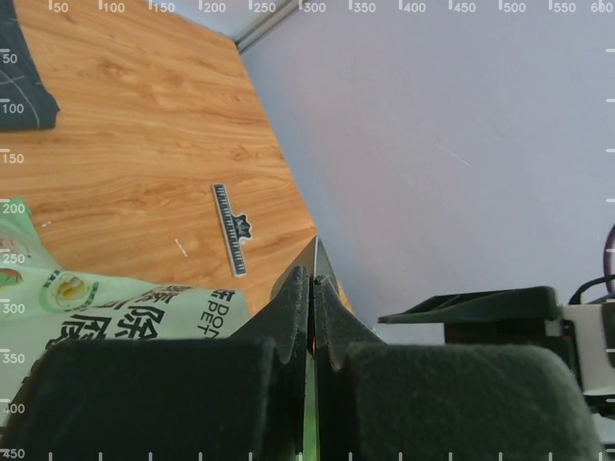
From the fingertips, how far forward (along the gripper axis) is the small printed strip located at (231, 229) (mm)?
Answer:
284 millimetres
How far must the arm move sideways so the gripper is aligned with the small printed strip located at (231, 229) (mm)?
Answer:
left: 130 millimetres
